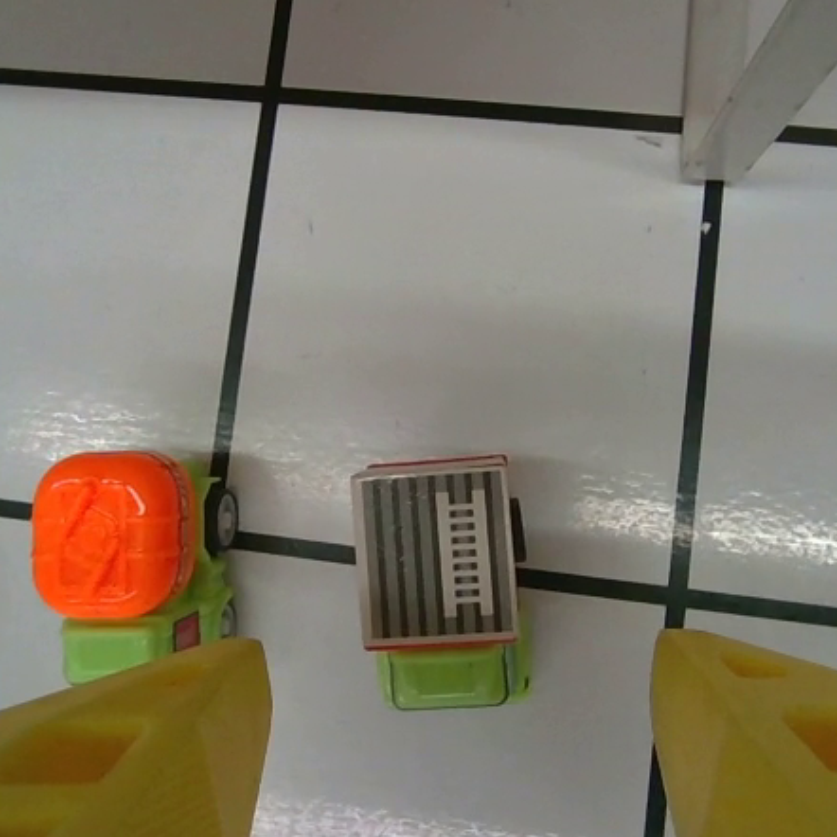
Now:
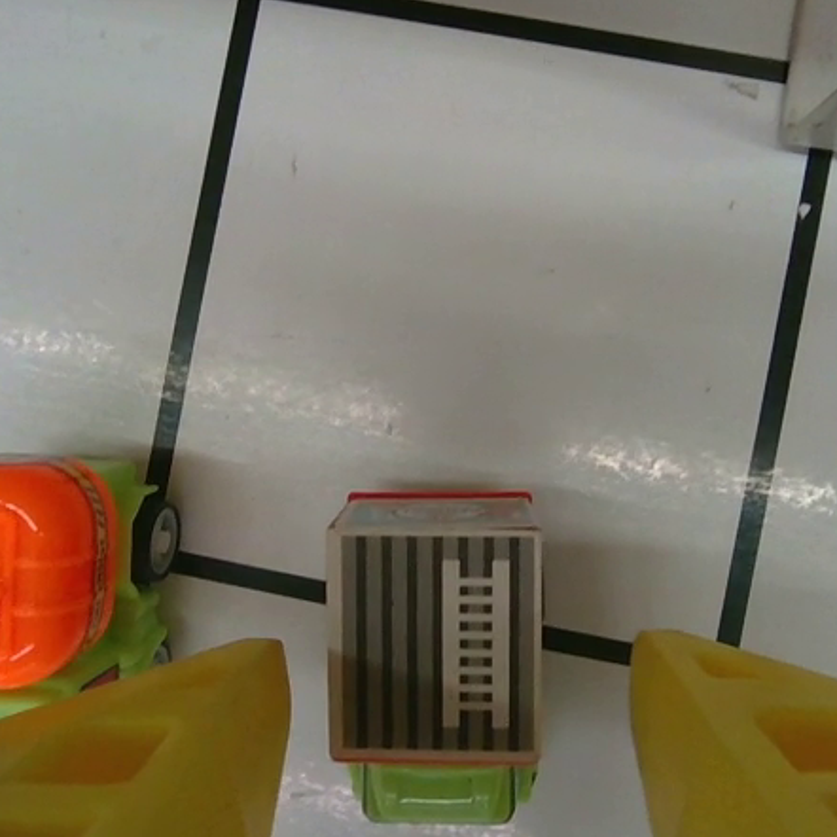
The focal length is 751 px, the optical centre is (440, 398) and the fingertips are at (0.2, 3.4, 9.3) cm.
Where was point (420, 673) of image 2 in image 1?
[425, 578]
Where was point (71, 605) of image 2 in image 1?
[168, 551]
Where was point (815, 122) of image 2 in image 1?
[700, 160]
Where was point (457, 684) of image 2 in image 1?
[453, 584]
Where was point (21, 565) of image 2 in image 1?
[132, 521]
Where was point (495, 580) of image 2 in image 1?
[474, 504]
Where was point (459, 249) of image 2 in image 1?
[438, 278]
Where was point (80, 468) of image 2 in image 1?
[167, 457]
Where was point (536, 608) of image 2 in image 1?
[507, 521]
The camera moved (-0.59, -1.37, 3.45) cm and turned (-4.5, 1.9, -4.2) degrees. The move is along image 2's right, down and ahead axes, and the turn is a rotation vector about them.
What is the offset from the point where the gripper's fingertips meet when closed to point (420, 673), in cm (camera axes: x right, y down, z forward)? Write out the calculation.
In image 1: (425, 578)
Lens distortion: small
Without the rotation = (425, 578) rotated by (4.5, -1.9, 4.2) degrees = (390, 514)
Disparity in y = 514 - 673 = -159 px
Pixels from centre = 514 - 398 = 116 px
Depth = (focal length * move down - pixels from centre * move ahead) / disparity = (751 * (-1.37) - 116 * 3.45) / (-159) = (-1028.87 - 400.2) / (-159) = -1429.07 / (-159) = 9.0 cm
Right of the camera = (x - centre x) * depth / focal length = (420 - 440) * 9.0 / 751 = -0.2 cm
Down from the camera = (y - centre y) * depth / focal length = (673 - 398) * 9.0 / 751 = 3.3 cm
Offset = (right, down, depth) - fingertips = (-0.2, 3.3, 9.0) - (0.2, 3.4, 9.3) = (-0.4, -0.1, -0.3) cm
Between the fingers? yes
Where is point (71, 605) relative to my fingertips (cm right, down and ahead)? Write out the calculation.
In image 1: (168, 551)
Lens distortion: small
Without the rotation = (168, 551) rotated by (4.5, -1.9, 4.2) degrees = (135, 471)
Disparity in y = 471 - 605 = -134 px
Pixels from centre = 471 - 398 = 73 px
Depth = (focal length * move down - pixels from centre * move ahead) / disparity = (751 * (-1.37) - 73 * 3.45) / (-134) = (-1028.87 - 251.85) / (-134) = -1280.72 / (-134) = 9.6 cm
Right of the camera = (x - centre x) * depth / focal length = (71 - 440) * 9.6 / 751 = -4.7 cm
Down from the camera = (y - centre y) * depth / focal length = (605 - 398) * 9.6 / 751 = 2.6 cm
Offset = (right, down, depth) - fingertips = (-4.7, 2.6, 9.6) - (0.2, 3.4, 9.3) = (-4.9, -0.8, 0.3) cm
Between the fingers? maybe
